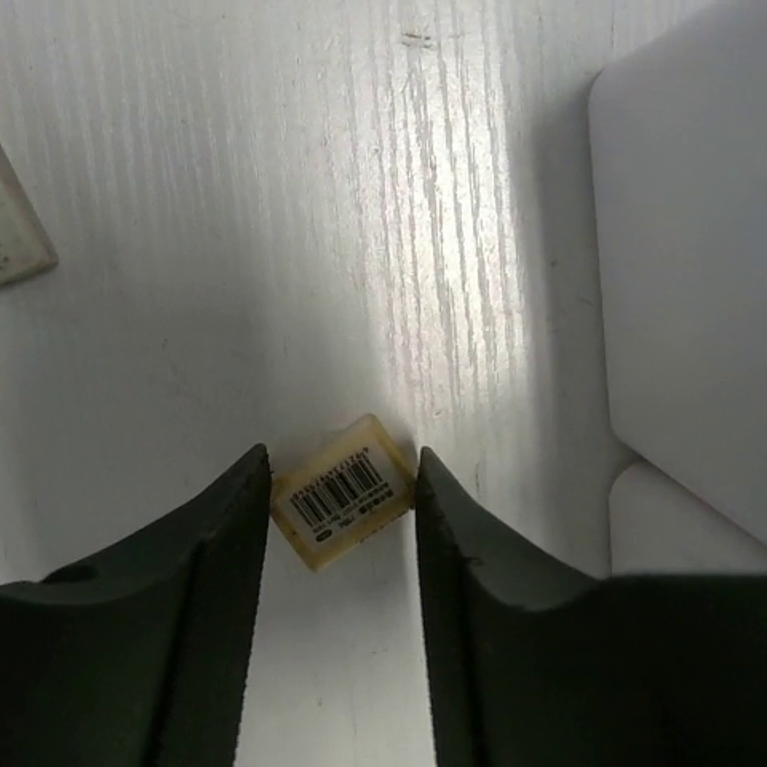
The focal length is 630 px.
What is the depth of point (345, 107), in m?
0.13
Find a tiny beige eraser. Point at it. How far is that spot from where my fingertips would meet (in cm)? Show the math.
Where the fingertips would meet: at (343, 462), depth ≈ 14.9 cm
Tiny beige eraser: at (353, 488), depth ≈ 14.2 cm
Forward = object depth - fingertip depth = 14.2 - 14.9 = -0.7 cm
Right of the fingertips ≈ 0.3 cm
Down from the fingertips ≈ 0.5 cm
Total distance = √(forward² + right² + down²) = √((-0.7)² + 0.3² + 0.5²) = 0.9 cm
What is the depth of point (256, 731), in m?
0.17
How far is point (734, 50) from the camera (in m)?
0.09
